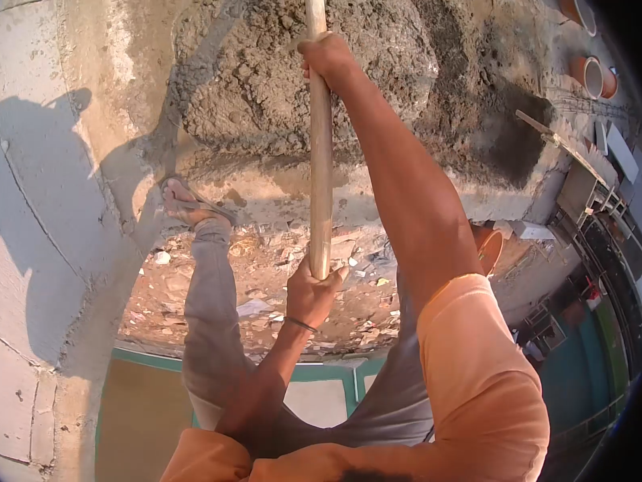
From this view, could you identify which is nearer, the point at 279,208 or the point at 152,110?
the point at 152,110

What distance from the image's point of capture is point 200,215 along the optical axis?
1.969ft

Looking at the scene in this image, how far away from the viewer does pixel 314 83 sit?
306 mm

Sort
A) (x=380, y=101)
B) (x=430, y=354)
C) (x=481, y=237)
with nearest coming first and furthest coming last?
(x=430, y=354) < (x=380, y=101) < (x=481, y=237)

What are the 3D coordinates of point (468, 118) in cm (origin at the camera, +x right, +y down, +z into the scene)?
(58.4, -45.6, 73.7)

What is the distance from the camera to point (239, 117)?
0.57 metres

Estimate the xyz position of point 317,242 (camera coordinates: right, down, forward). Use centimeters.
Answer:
(-0.5, 0.2, 35.9)

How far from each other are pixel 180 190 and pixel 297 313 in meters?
0.48

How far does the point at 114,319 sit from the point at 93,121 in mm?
451

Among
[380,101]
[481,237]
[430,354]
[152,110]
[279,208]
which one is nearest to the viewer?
[430,354]

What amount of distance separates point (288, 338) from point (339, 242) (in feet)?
2.33

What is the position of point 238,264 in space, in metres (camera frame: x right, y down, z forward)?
(-0.375, 0.108, 1.083)

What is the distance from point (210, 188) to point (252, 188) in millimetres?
121

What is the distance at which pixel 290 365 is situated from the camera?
13.25 inches

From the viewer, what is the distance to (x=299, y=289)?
1.208 ft

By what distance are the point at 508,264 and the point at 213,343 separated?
184.6cm

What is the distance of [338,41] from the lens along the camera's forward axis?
0.851ft

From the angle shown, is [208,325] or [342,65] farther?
[208,325]

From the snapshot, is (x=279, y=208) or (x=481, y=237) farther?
(x=481, y=237)

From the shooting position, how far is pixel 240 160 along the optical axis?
0.64 m

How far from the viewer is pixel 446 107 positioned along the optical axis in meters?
0.70

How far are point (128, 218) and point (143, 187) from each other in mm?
106

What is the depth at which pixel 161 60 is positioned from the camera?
0.40 meters
